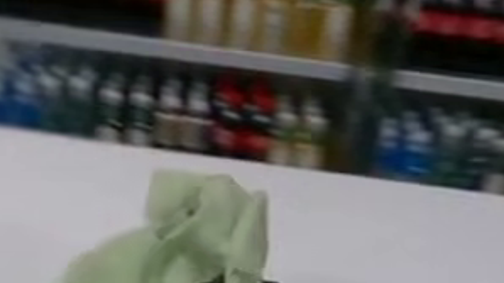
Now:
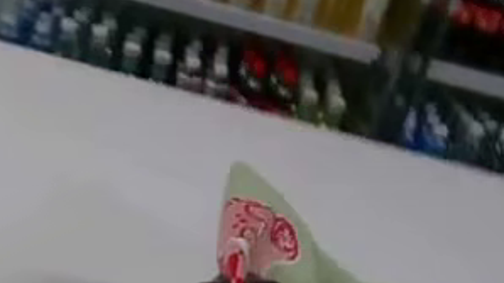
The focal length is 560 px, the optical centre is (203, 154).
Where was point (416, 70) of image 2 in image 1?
[386, 82]
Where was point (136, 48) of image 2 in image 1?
[114, 95]
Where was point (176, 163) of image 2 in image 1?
[132, 221]
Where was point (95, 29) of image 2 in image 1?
[74, 81]
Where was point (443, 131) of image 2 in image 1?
[422, 136]
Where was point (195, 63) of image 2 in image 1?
[174, 102]
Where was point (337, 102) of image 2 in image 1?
[316, 122]
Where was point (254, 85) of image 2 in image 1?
[233, 116]
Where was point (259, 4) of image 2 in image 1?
[227, 39]
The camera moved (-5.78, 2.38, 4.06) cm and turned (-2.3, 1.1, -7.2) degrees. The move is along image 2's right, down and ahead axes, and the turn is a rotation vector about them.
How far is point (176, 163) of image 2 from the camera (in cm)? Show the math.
In image 1: (132, 221)
Lens distortion: small
Corrected for the turn = (132, 221) rotated by (2.3, -1.1, 7.2) degrees = (115, 188)
Parallax in x = 115 - 176 = -61 px
Pixels from centre = 115 - 203 = -88 px
Depth = (focal length * move right - pixels from centre * move ahead) / parallax = (560 * (-5.78) - (-88) * 4.06) / (-61) = (-3236.8 - (-357.28)) / (-61) = -2879.52 / (-61) = 47.2 cm
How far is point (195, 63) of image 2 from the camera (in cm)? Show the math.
In image 1: (174, 102)
Lens distortion: small
Corrected for the turn = (174, 102) rotated by (2.3, -1.1, 7.2) degrees = (171, 75)
Parallax in x = 171 - 195 = -24 px
Pixels from centre = 171 - 203 = -32 px
Depth = (focal length * move right - pixels from centre * move ahead) / parallax = (560 * (-5.78) - (-32) * 4.06) / (-24) = (-3236.8 - (-129.92)) / (-24) = -3106.88 / (-24) = 129.5 cm
